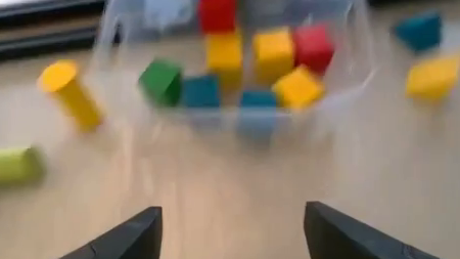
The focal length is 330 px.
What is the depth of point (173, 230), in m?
0.256
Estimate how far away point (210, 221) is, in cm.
25.5
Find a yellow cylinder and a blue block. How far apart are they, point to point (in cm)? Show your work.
Yellow cylinder: pixel (70, 92), depth ≈ 26.8 cm
Blue block: pixel (419, 31), depth ≈ 29.3 cm
Offset across the image ≈ 30.8 cm
Depth offset = 29.3 - 26.8 = 2.5 cm
Straight-line distance = sqrt(offset across the image^2 + depth offset^2) = sqrt(30.8^2 + 2.5^2) = 30.9 cm
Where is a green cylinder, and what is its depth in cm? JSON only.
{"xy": [2, 164], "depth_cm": 27.5}
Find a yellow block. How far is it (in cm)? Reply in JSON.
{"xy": [433, 74], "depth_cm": 27.4}
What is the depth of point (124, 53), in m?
0.345
